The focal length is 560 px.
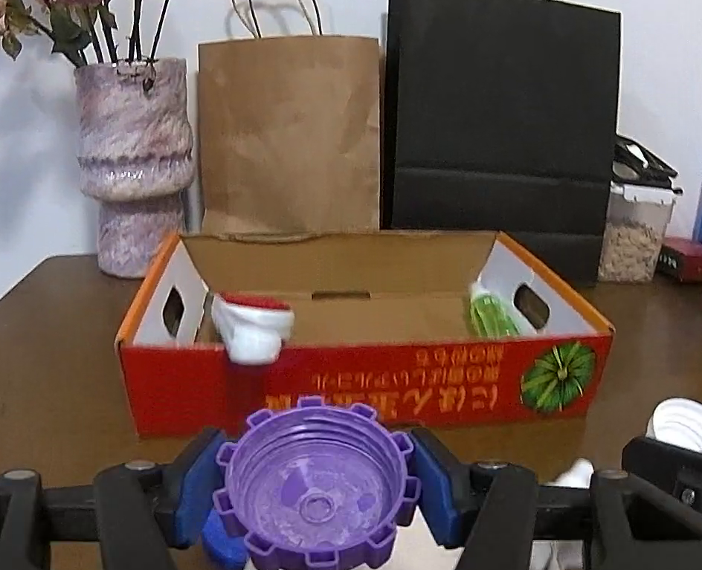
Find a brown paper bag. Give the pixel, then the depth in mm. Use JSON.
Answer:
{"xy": [288, 131], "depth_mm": 601}

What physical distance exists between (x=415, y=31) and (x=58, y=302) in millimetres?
472

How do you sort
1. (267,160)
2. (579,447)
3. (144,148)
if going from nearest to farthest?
(579,447), (144,148), (267,160)

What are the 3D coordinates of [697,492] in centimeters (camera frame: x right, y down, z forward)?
(10.2, 5.9, 13.1)

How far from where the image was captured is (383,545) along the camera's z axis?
118 mm

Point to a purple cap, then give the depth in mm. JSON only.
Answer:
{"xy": [316, 504], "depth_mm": 136}

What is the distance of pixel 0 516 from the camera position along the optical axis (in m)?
0.076

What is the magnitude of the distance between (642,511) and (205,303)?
489mm

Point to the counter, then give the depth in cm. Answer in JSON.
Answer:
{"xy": [24, 374], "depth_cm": 40.1}

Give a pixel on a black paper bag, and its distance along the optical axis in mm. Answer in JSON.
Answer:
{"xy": [504, 128], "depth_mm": 569}

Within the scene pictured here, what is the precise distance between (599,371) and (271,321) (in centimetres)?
23.9

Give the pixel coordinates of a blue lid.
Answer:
[223,541]

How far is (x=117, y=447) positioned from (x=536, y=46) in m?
0.550

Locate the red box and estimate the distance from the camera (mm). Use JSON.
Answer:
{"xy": [366, 385], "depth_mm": 347}

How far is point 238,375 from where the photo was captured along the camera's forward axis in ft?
1.088

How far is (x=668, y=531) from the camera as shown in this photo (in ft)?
0.254

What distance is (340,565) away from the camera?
118 mm

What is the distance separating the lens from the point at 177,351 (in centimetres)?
31.9

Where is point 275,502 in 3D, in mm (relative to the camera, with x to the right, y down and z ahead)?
(-19, 56, 135)

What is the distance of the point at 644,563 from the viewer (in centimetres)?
6.2

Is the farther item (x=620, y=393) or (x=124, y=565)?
(x=620, y=393)

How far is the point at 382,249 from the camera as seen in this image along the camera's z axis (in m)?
0.561

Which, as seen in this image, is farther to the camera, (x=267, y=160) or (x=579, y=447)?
(x=267, y=160)
